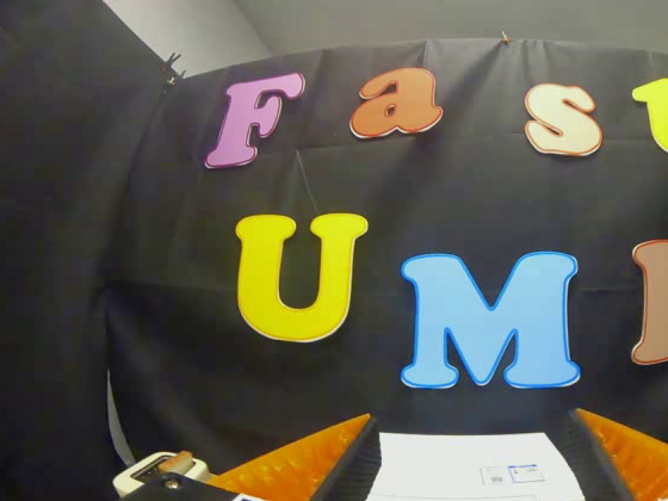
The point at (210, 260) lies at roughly 35.3 in from the camera.
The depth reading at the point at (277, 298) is 32.2 in.
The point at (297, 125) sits 37.8 in from the camera.
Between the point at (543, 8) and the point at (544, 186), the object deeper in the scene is the point at (543, 8).
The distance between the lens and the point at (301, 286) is 31.8 in.
